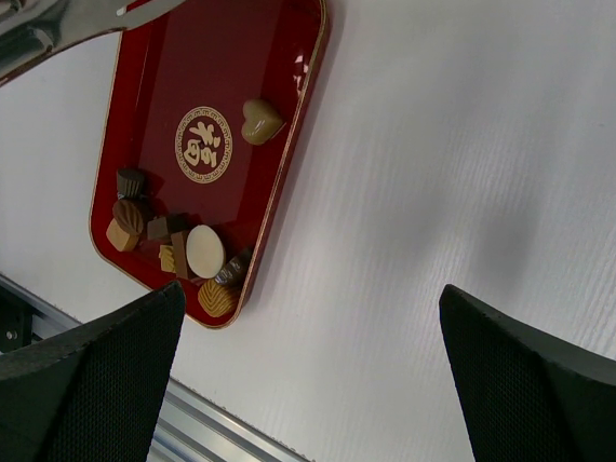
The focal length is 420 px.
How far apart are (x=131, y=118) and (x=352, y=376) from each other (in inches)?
10.33

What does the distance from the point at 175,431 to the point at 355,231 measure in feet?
0.82

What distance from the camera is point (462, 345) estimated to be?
12.4 centimetres

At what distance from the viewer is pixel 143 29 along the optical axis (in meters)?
0.32

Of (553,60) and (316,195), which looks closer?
(553,60)

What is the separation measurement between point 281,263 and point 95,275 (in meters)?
0.21

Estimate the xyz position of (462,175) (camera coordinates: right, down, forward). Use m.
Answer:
(0.084, -0.030, 0.229)

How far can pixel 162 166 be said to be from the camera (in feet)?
1.10

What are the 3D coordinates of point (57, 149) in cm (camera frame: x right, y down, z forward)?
(-23.5, -7.7, 40.3)

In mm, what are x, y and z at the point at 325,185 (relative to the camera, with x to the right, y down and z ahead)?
(11, -29, 270)

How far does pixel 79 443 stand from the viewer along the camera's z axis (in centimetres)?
8.5

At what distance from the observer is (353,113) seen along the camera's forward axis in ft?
0.84

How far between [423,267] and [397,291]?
23mm

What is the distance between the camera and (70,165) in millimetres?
396

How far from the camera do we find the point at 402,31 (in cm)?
23.7

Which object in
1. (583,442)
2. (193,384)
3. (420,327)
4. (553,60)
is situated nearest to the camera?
(583,442)

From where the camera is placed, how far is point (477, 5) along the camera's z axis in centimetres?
21.7

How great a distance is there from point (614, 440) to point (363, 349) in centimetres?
21.3

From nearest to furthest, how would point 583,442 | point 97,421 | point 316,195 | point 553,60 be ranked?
point 583,442
point 97,421
point 553,60
point 316,195

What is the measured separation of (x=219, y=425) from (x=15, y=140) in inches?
13.82

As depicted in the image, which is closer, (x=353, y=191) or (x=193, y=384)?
(x=353, y=191)

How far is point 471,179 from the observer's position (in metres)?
0.23
